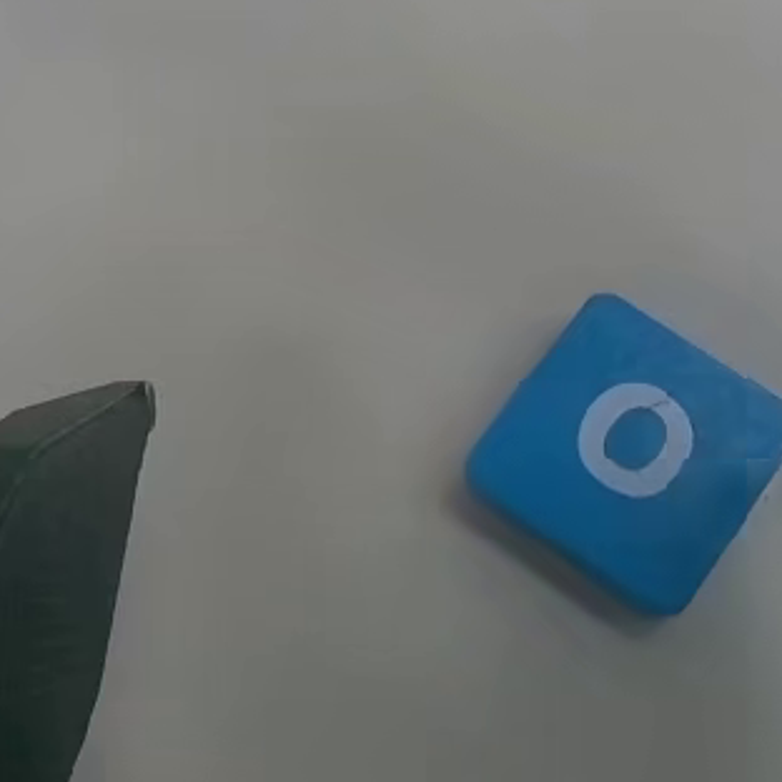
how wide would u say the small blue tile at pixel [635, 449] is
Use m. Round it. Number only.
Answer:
0.03
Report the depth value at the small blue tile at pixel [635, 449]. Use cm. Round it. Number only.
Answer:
11
